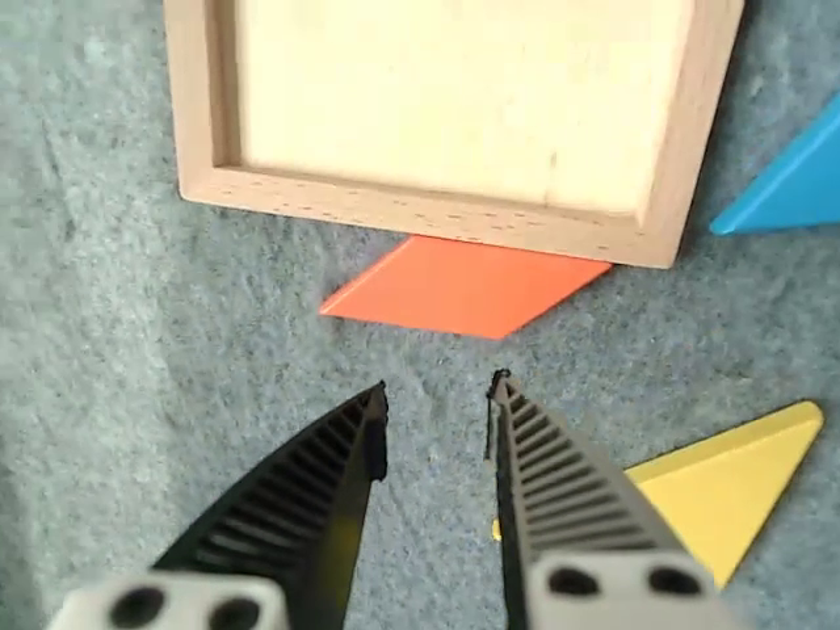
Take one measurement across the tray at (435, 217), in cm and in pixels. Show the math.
Real span ~ 12.0 cm
Opposite edges: (175, 134), (709, 134)
Apparent span = 709 - 175 = 534 px
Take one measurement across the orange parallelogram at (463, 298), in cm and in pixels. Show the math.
Real span ~ 2.4 cm
Opposite edges: (459, 333), (471, 243)
Apparent span = sqrt((471 - 459)**2 + (333 - 243)**2) = 91 px
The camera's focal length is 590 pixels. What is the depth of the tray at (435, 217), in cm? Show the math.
Distance = focal length * real span / apparent span = 590 * 12.0 / 534 = 13.3 cm
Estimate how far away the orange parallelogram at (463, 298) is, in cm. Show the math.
Distance = focal length * real span / apparent span = 590 * 2.4 / 91 = 15.6 cm
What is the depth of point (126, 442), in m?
0.20
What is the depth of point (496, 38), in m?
0.13
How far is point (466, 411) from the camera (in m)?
0.17
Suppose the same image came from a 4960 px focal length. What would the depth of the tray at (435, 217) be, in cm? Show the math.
Distance = focal length * real span / apparent span = 4960 * 12.0 / 534 = 111.5 cm
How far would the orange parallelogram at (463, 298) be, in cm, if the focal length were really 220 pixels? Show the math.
Distance = focal length * real span / apparent span = 220 * 2.4 / 91 = 5.8 cm
